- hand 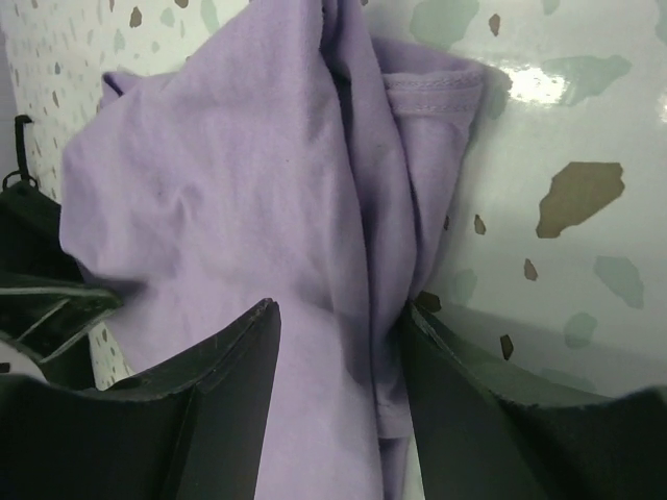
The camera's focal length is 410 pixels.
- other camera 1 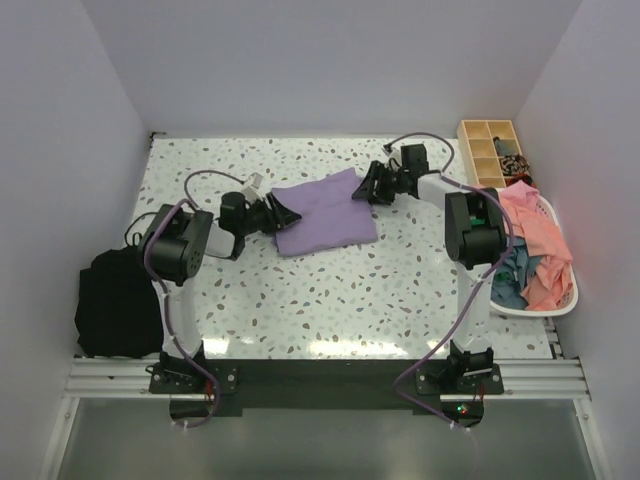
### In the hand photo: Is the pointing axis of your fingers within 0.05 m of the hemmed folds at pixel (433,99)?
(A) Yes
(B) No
B

